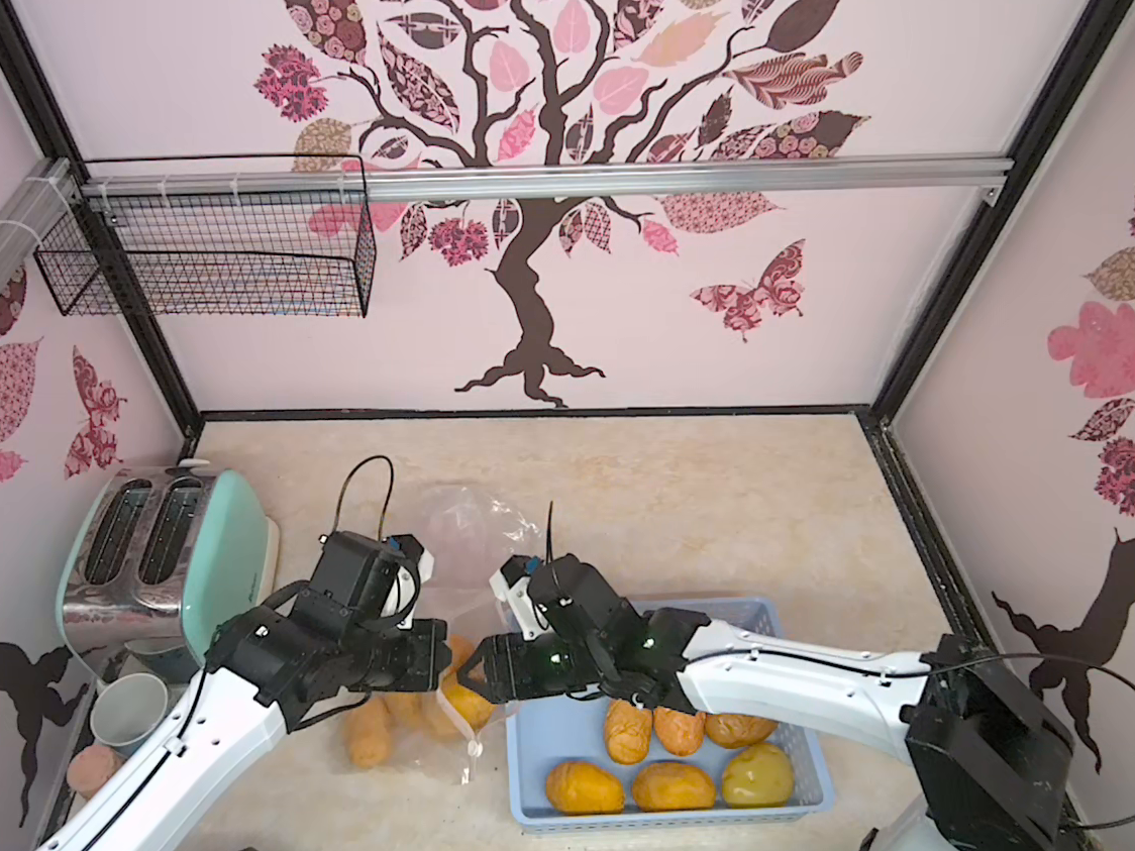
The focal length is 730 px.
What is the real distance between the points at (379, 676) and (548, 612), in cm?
15.9
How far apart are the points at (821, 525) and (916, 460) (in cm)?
25.9
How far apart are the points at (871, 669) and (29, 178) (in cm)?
100.6
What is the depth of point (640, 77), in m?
0.87
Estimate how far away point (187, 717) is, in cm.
48.1
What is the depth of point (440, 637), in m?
0.68
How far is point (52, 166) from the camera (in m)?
0.87
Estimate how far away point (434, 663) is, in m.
0.66
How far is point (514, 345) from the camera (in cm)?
119.0
